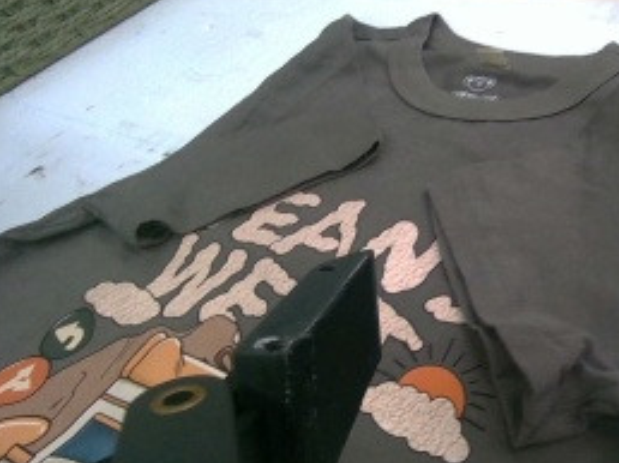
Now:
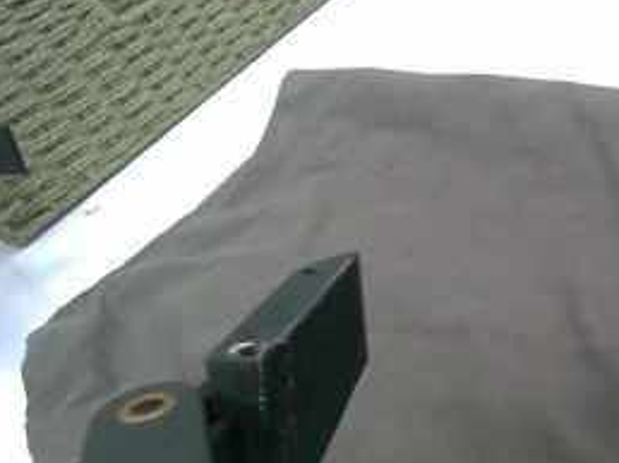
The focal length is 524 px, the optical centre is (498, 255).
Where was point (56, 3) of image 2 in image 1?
out of view
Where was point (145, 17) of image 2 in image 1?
out of view
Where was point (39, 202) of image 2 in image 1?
out of view
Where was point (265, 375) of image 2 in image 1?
on the gripper
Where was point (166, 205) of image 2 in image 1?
out of view
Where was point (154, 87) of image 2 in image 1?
out of view
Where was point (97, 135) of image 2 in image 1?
out of view
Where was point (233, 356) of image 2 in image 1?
on the gripper
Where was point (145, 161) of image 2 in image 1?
out of view
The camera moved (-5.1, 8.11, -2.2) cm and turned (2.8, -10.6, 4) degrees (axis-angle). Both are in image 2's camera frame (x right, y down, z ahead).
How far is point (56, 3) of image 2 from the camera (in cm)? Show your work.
In image 1: out of view, so can't triangulate
Depth ~ 32.8 cm
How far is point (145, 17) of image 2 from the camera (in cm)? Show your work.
In image 1: out of view, so can't triangulate
Depth ~ 36.7 cm
